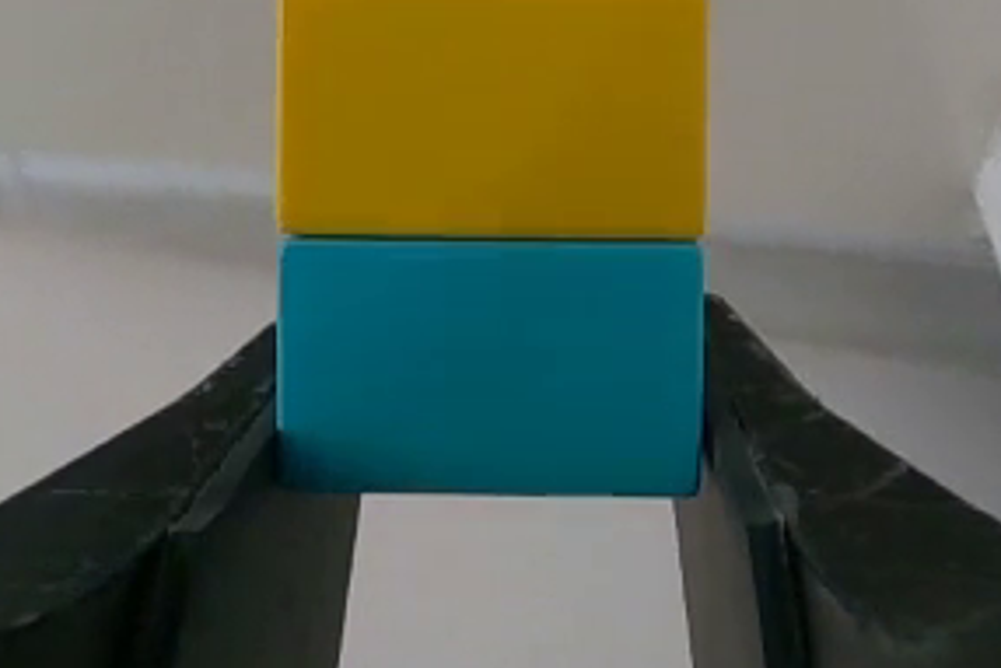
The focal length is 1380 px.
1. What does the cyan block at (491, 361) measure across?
About 0.018 m
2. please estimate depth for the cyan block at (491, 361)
About 0.102 m
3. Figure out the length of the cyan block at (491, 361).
About 0.032 m
